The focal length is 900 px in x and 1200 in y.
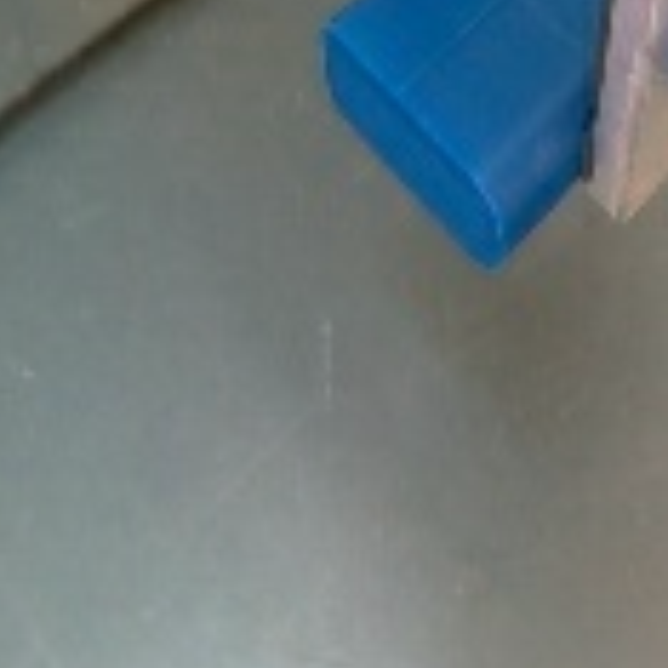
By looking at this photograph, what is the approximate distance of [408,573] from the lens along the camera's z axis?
0.192 meters

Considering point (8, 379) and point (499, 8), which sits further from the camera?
point (8, 379)

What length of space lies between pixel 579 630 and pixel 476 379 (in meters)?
0.048

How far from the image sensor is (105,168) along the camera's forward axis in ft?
0.774

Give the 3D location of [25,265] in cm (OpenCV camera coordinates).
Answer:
(-7.3, -1.3, 22.8)

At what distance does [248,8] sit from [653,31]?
0.163 meters

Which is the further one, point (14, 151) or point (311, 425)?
point (14, 151)

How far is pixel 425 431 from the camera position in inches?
7.97

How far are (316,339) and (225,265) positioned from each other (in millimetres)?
28

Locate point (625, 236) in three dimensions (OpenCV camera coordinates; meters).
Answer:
(0.072, -0.018, 0.215)

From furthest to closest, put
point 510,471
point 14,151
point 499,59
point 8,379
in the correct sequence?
1. point 14,151
2. point 8,379
3. point 510,471
4. point 499,59

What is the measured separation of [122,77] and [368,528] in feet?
0.379

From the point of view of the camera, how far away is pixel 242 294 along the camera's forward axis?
0.219 metres

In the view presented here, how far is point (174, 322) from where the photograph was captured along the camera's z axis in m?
0.218

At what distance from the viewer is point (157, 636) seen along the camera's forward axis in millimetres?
193

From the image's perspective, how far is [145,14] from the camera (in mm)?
253

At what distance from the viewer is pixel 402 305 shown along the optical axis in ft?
0.702

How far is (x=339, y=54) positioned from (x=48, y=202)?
11.6 cm

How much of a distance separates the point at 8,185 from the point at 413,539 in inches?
4.84

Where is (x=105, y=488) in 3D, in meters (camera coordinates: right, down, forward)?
(-0.048, 0.025, 0.205)

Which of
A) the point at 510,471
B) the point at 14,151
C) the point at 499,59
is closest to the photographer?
the point at 499,59

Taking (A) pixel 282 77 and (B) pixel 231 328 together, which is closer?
(B) pixel 231 328

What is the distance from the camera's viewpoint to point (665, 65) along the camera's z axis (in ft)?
0.361
